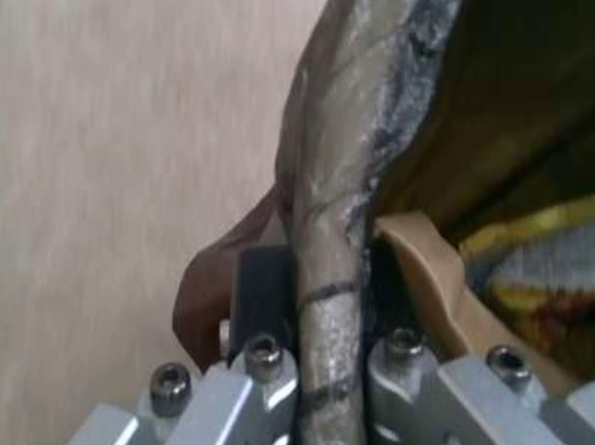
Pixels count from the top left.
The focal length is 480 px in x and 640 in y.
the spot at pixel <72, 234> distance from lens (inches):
14.7
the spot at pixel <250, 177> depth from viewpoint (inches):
18.1
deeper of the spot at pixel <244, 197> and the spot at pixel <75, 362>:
spot at pixel <244, 197>
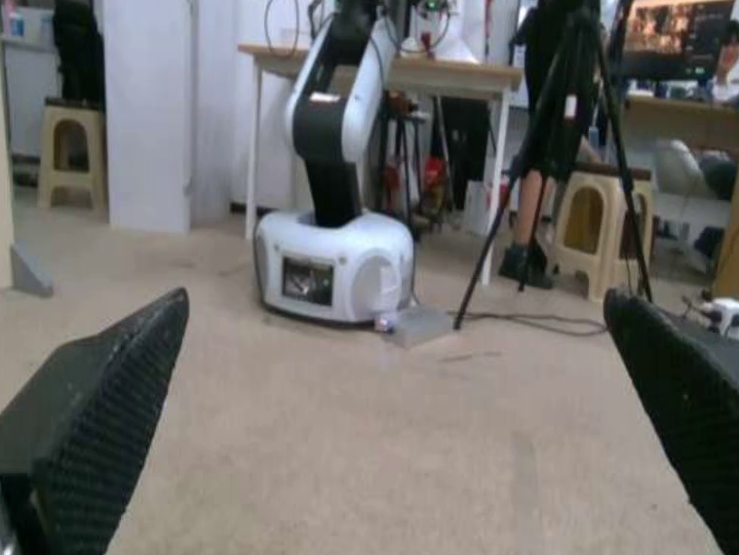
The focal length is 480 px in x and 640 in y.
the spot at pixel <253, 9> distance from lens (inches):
91.2
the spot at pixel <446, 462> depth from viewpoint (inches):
35.9
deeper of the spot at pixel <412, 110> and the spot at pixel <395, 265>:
spot at pixel <412, 110>
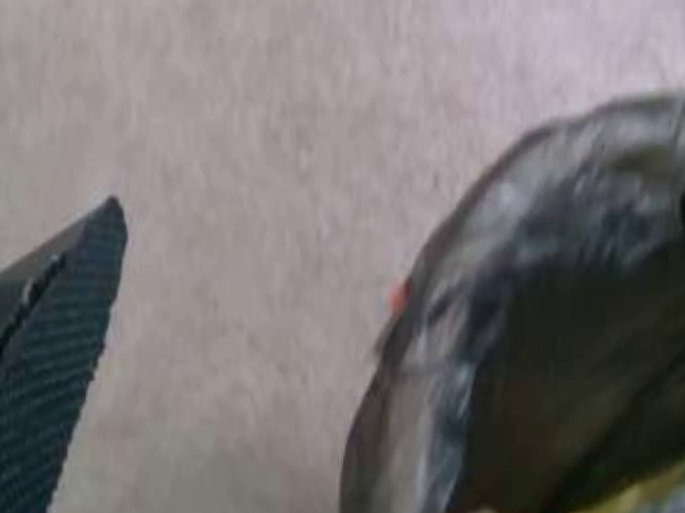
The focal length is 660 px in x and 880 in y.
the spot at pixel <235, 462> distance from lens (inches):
15.2
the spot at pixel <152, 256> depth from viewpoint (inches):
15.8
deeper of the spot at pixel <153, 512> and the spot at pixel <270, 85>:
spot at pixel <270, 85>
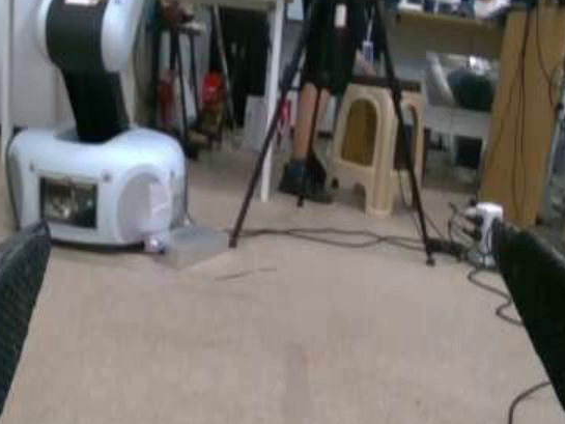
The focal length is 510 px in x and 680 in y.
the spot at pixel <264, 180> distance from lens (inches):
82.7
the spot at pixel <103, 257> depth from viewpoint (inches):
52.3
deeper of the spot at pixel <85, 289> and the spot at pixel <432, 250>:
spot at pixel <432, 250>
